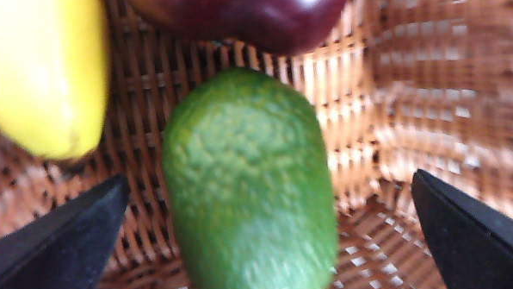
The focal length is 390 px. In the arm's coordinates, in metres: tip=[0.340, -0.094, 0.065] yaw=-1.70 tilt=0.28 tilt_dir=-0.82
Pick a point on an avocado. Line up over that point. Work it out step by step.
Avocado: at (247, 183)
Going straight down, the gripper lands at: (274, 182)
Gap right in the image ≈ -0.011 m
Gap up in the image ≈ 0.010 m
Image right, in the arm's axes = (cos(yaw), sin(yaw)) = (cos(-1.70), sin(-1.70)) = (-0.129, -0.992)
Image up, in the arm's axes = (-sin(yaw), cos(yaw)) = (0.992, -0.129)
Move = gap right · image right + gap up · image up = -0.011 · (-0.129, -0.992) + 0.010 · (0.992, -0.129) = (0.011, 0.010) m
New position = tip + move = (0.340, -0.094) + (0.011, 0.010) = (0.351, -0.084) m
Length of the move = √(0.011² + 0.010²) = 0.015 m
Lined up to begin with (within 0.02 m)? 0.015 < 0.02, so yes
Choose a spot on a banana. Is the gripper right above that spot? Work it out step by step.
Banana: at (41, 18)
Going straight down, the gripper lands at: (274, 182)
Gap right in the image ≈ -0.061 m
Gap up in the image ≈ 0.052 m
Image right, in the arm's axes = (cos(yaw), sin(yaw)) = (cos(-1.70), sin(-1.70)) = (-0.129, -0.992)
Image up, in the arm's axes = (-sin(yaw), cos(yaw)) = (0.992, -0.129)
Move = gap right · image right + gap up · image up = -0.061 · (-0.129, -0.992) + 0.052 · (0.992, -0.129) = (0.059, 0.054) m
New position = tip + move = (0.340, -0.094) + (0.059, 0.054) = (0.399, -0.040) m
Length of the move = √(0.059² + 0.054²) = 0.080 m
Lined up (within 0.02 m)? 0.080 ≥ 0.02, so no
